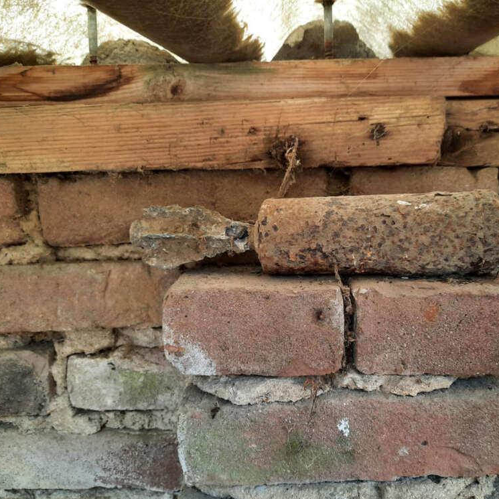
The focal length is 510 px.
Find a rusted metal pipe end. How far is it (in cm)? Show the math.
Pixel: (186, 235)
Edges: (131, 235), (248, 235)
Apparent size = 248 - 131 = 117 px
Physical size ≈ 7.2 cm
Depth = focal length · physical size / apparent size = 510 · 7.2 / 117 = 31.4 cm
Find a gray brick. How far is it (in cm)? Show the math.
Pixel: (124, 381)
Edges: (66, 381), (184, 381)
Apparent size = 184 - 66 = 118 px
Physical size ≈ 8.9 cm
Depth = focal length · physical size / apparent size = 510 · 8.9 / 118 = 38.5 cm
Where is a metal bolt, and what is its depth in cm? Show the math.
Pixel: (92, 34)
Edges: (91, 7), (93, 63)
Apparent size = √((93 - 91)² + (63 - 7)²) = 56 px
Physical size ≈ 4.0 cm
Depth = focal length · physical size / apparent size = 510 · 4.0 / 56 = 36.4 cm
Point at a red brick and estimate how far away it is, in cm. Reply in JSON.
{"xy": [362, 435], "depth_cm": 28.5}
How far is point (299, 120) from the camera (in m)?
0.348
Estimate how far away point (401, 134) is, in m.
0.347
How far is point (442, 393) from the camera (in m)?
0.286
